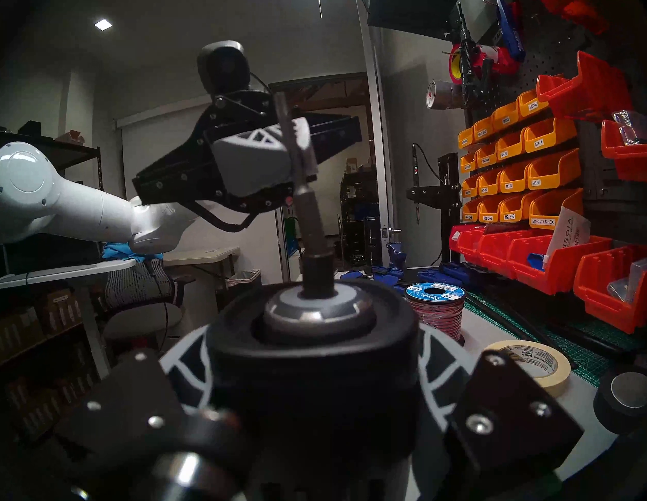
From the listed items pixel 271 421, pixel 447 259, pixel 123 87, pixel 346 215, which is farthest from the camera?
pixel 346 215

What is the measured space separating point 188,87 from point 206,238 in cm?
159.5

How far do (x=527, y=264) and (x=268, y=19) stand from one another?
2.88 meters

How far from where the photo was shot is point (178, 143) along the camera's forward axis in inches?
94.97

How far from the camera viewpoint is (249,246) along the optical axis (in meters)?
2.54

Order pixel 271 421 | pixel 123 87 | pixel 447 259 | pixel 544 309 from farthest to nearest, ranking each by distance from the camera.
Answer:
pixel 123 87, pixel 447 259, pixel 544 309, pixel 271 421

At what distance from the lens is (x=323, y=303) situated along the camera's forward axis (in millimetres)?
81

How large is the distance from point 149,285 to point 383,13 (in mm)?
1990

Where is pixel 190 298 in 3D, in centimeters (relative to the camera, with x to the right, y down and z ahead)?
(-117.2, 43.0, 212.1)

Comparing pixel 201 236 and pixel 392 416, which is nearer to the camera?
pixel 392 416

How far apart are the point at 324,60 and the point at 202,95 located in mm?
1267

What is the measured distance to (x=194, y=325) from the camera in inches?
84.58

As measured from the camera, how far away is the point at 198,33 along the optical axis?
2.01 metres

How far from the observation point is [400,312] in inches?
3.16

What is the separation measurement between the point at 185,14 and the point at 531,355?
3091 millimetres

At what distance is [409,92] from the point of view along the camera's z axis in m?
1.54

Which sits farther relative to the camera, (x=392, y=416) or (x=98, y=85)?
(x=98, y=85)

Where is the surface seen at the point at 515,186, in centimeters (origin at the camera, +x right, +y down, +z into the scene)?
(42.8, -14.2, 50.8)

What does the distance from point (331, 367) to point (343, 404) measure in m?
0.01

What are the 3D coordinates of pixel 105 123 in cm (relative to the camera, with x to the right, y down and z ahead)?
(-237.9, -139.1, 222.1)

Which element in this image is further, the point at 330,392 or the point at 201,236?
the point at 201,236

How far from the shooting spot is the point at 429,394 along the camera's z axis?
6.8cm

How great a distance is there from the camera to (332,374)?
6.5cm
